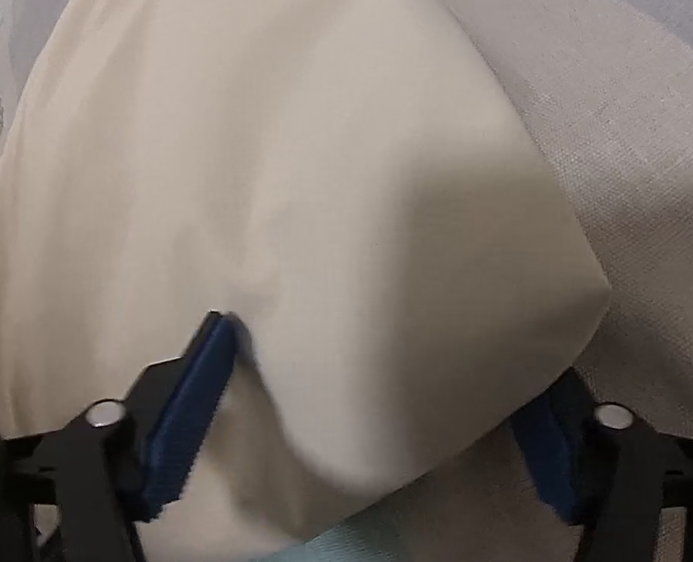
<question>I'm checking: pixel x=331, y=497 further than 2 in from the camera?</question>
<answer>yes</answer>
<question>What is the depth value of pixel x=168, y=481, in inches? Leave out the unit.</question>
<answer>3.0</answer>
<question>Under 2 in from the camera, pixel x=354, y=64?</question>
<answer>no</answer>
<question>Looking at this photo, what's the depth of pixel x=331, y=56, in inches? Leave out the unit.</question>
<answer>4.1</answer>
